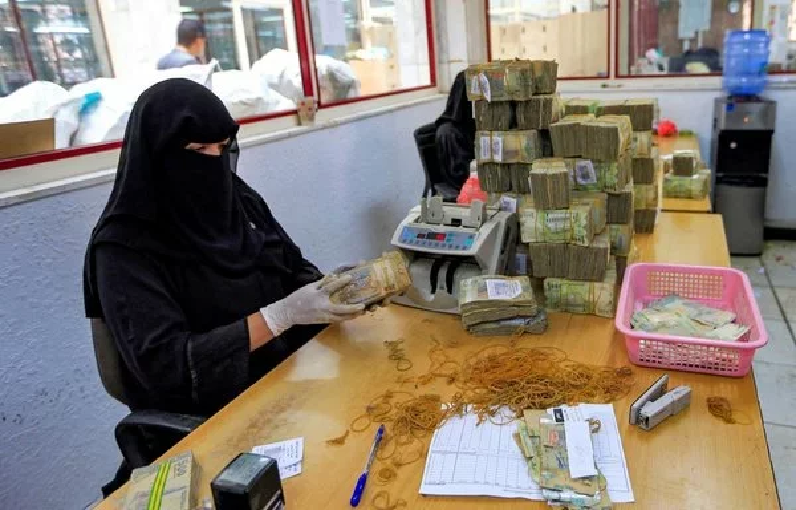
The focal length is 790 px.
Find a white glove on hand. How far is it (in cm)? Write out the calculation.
Pixel: (309, 307)
Edge pixels: (263, 318), (360, 304)
Span in the image = sqrt((360 - 263)^2 + (318 - 304)^2) = 98 px
True span ≈ 18.6 cm
Depth = focal length * true span / span in the image = 790 * 18.6 / 98 = 149.9 cm
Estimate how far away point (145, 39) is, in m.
2.059
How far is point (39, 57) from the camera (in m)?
1.778
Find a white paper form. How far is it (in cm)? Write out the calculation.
Pixel: (476, 461)
Edge pixels: (429, 452), (540, 489)
Span in the image = sqrt((540 - 429)^2 + (489 - 452)^2) = 117 px
True span ≈ 17.7 cm
Depth = focal length * true span / span in the image = 790 * 17.7 / 117 = 119.5 cm
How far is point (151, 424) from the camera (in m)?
1.367
